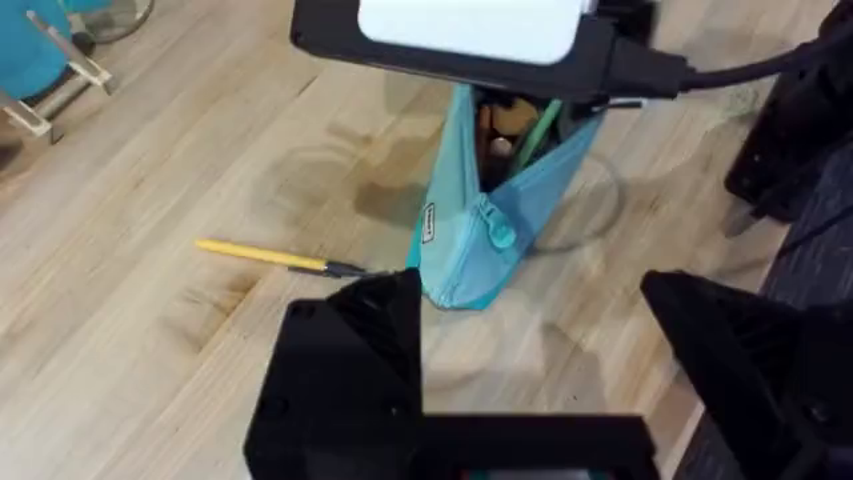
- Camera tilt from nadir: 19°
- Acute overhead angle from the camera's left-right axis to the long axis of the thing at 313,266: 10°
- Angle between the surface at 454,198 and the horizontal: 66°
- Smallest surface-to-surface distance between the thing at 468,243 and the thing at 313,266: 3.5 cm
